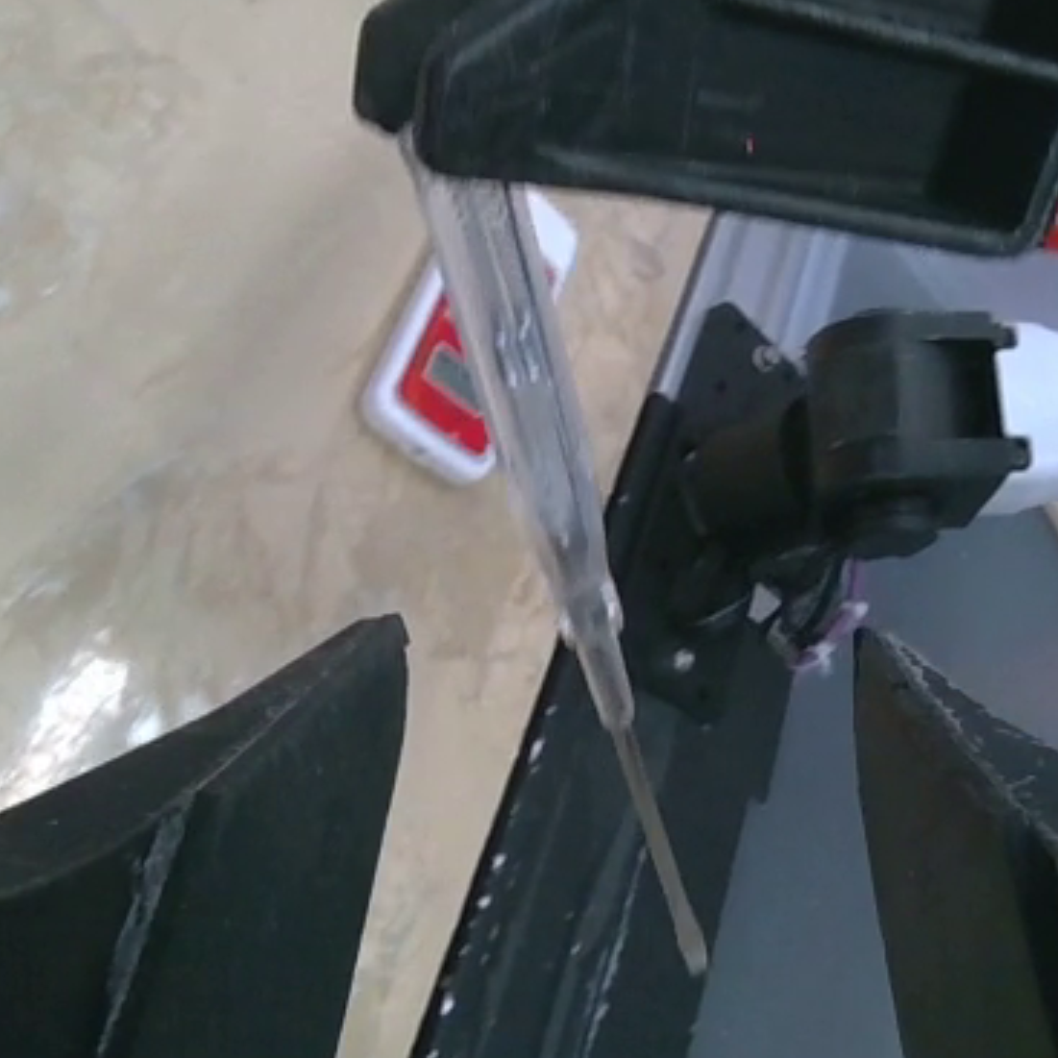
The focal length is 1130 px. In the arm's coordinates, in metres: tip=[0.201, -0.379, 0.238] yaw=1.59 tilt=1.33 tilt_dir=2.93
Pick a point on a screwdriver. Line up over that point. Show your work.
Screwdriver: at (485, 246)
Spot straight below the gripper: (59, 791)
Offset right in the picture ≈ -0.038 m (measured parallel to the ground, though from here the point appears right of the landing spot)
Offset up in the picture ≈ 0.036 m
Picture right, in the arm's axes = (cos(yaw), sin(yaw)) = (cos(1.59), sin(1.59)) = (-0.019, 1.000)
Picture up, in the arm's axes = (-sin(yaw), cos(yaw)) = (-1.000, -0.019)
Move = offset right * picture right + offset up * picture up = -0.038 * (-0.019, 1.000) + 0.036 * (-1.000, -0.019) = (-0.035, -0.039) m
Target = tip + move = (0.201, -0.379) + (-0.035, -0.039) = (0.166, -0.418) m
Length of the move = sqrt((-0.035)^2 + (-0.039)^2) = 0.052 m
Lined up to begin with (within 0.02 m)? 0.052 >= 0.02, so no
